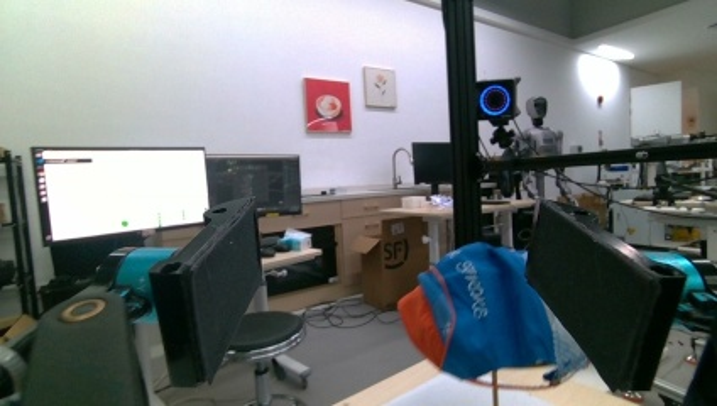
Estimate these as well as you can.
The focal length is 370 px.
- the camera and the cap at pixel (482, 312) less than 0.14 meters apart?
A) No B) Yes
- A
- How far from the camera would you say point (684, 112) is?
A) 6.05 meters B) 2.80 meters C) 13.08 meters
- A
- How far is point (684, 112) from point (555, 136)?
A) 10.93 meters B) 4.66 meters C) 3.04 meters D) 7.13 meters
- B
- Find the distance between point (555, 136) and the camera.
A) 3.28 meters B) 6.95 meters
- A
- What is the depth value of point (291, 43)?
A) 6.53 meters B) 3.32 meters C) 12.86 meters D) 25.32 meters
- B
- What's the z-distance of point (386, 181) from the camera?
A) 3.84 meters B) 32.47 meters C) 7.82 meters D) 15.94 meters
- A
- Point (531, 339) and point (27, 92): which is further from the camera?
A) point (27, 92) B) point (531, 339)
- A
